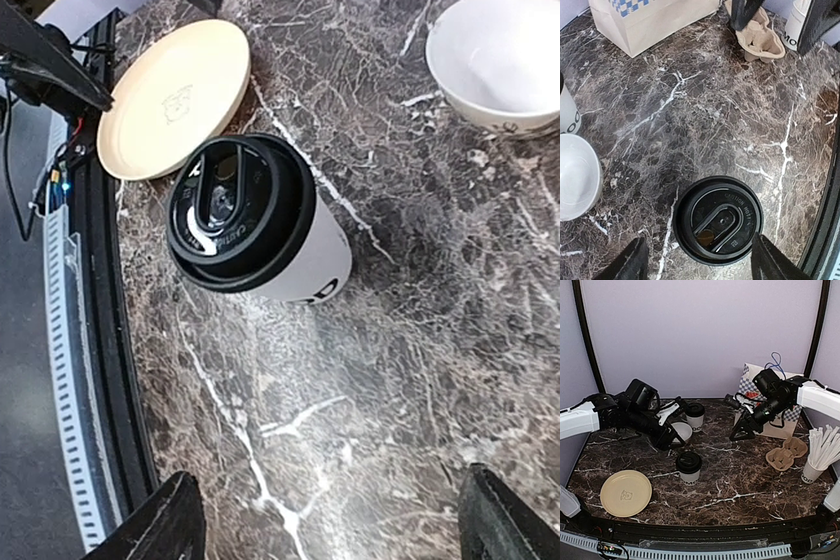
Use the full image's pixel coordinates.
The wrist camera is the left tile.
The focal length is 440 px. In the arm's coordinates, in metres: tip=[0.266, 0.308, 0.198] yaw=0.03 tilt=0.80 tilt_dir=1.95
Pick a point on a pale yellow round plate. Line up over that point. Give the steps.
Pale yellow round plate: at (175, 100)
Spot straight below the gripper: (432, 434)
Offset right in the image: about -0.239 m
Offset up in the image: about 0.323 m
Image right, in the arm's axes = (cos(yaw), sin(yaw)) = (cos(0.03), sin(0.03)) = (1.000, 0.030)
Image up, in the arm's axes = (-sin(yaw), cos(yaw)) = (-0.030, 1.000)
Move = offset right * image right + offset up * image up = -0.239 * (1.000, 0.030) + 0.323 * (-0.030, 1.000) = (-0.249, 0.316) m
Target = tip + move = (0.266, 0.308) + (-0.249, 0.316) = (0.017, 0.624) m
Length of the move = sqrt((-0.249)^2 + 0.316^2) = 0.402 m
Lined up to begin with (within 0.02 m)? 0.402 >= 0.02, so no
